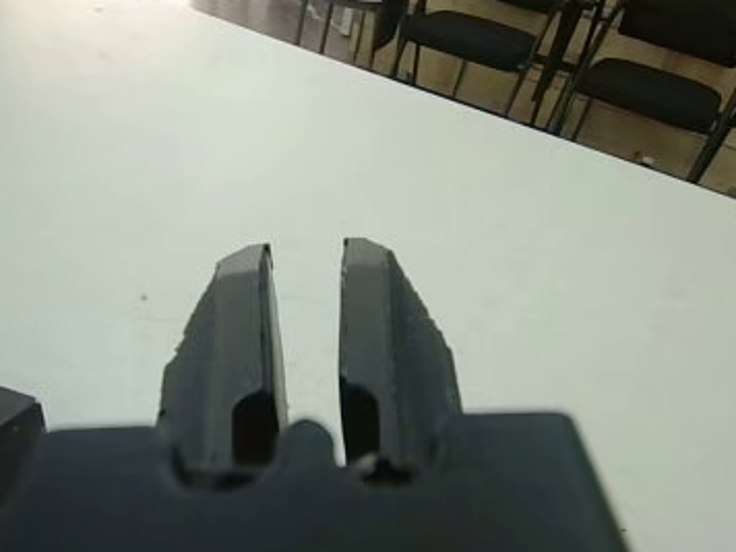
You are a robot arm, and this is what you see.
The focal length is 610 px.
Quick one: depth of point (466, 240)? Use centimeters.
39.7 cm
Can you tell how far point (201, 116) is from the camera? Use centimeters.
47.4 cm
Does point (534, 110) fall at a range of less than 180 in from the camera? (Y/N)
Y
